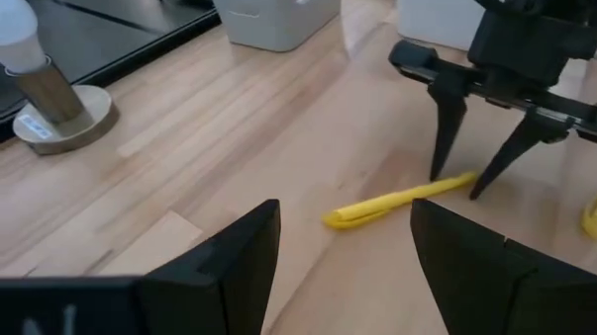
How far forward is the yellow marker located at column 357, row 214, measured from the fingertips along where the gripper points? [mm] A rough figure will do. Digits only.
126
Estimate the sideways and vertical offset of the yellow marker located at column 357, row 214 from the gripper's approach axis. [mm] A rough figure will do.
20 to the right / 71 down
